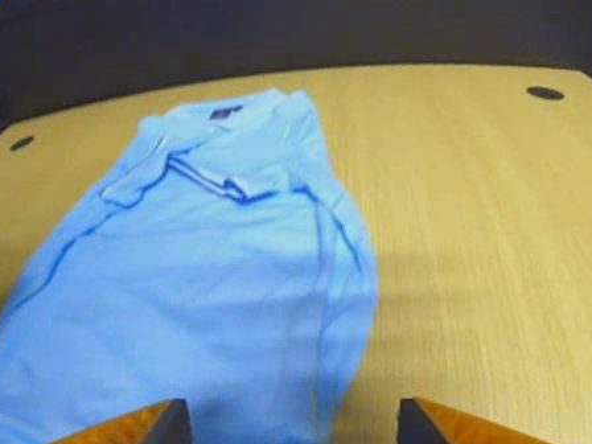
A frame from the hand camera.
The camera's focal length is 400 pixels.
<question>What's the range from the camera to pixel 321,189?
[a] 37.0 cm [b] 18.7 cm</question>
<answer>[a]</answer>
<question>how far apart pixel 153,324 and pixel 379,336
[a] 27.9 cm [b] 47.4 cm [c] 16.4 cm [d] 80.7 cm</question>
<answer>[c]</answer>
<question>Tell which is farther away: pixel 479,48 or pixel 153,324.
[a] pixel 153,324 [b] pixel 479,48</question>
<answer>[b]</answer>
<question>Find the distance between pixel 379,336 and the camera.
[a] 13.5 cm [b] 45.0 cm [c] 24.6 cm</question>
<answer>[c]</answer>
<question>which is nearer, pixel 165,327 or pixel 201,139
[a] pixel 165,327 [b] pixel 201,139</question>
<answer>[a]</answer>
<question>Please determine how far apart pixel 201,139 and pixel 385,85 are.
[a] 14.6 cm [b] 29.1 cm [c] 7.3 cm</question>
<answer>[b]</answer>
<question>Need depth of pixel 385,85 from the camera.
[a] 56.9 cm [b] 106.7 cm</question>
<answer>[a]</answer>
